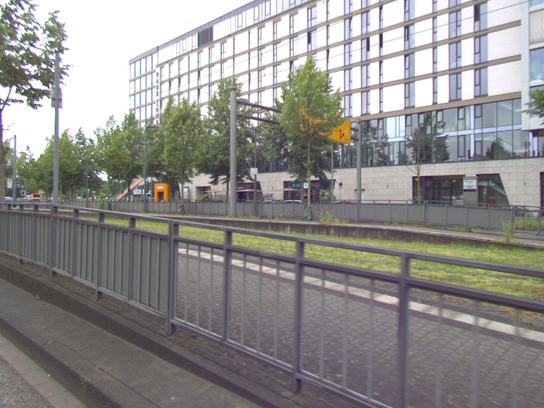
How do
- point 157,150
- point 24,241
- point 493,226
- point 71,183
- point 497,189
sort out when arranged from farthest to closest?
point 71,183
point 157,150
point 497,189
point 493,226
point 24,241

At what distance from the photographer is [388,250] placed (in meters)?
9.76

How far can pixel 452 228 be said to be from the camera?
1372 centimetres

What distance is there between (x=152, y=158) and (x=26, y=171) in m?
13.4

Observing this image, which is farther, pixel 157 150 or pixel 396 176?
pixel 157 150

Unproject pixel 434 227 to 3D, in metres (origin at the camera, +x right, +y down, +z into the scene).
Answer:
(6.00, 0.82, 14.51)

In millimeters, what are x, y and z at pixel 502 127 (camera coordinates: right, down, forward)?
(20366, -6559, 34182)

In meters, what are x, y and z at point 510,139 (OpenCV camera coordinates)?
(21.67, -5.67, 35.23)

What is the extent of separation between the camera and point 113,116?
31351 mm

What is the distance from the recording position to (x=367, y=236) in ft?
41.6

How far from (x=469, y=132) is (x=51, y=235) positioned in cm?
3808

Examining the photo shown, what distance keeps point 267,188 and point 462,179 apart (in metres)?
24.6

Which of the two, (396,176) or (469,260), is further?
(396,176)

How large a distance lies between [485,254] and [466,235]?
2.46m

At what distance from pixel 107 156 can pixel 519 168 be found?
3393 cm

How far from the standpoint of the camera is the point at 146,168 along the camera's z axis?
1836 inches

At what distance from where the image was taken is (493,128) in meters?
34.7

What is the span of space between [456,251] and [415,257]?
149 centimetres

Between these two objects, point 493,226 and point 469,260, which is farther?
point 493,226

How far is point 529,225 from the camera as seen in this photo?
40.2 ft

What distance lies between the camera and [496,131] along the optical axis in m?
34.6

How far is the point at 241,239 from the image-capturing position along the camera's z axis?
12.8 m

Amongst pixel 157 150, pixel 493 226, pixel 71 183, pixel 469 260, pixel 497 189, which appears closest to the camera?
pixel 469 260
